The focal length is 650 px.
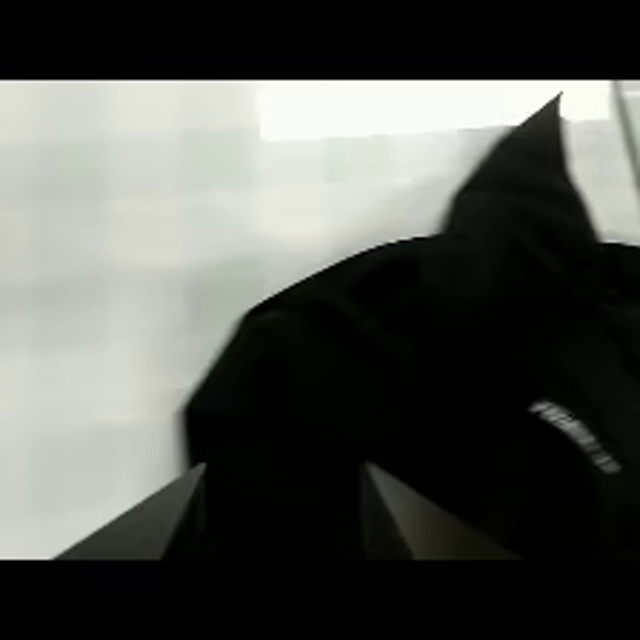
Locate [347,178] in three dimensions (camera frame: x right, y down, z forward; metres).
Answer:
(0.039, -0.101, 0.373)

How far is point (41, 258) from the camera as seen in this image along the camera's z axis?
348 millimetres

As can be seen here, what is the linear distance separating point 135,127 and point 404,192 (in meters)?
0.16

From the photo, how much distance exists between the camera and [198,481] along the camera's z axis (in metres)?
0.18

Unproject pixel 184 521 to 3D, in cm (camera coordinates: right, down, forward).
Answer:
(-2.3, 4.1, 16.2)

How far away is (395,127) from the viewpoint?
383mm

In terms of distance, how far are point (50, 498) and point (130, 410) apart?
56mm

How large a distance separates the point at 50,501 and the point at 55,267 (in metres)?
0.12

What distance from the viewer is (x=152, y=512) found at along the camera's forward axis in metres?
0.15

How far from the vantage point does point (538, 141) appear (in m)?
0.37

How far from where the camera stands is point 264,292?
35.2 centimetres

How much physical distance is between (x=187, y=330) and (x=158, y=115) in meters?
0.13

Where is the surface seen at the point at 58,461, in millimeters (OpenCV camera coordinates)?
(-108, 52, 321)

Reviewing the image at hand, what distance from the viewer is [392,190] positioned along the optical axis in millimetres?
373

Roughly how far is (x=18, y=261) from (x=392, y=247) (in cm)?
19.8

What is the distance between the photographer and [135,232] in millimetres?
356

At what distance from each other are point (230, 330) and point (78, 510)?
11.7 centimetres

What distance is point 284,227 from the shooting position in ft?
1.19
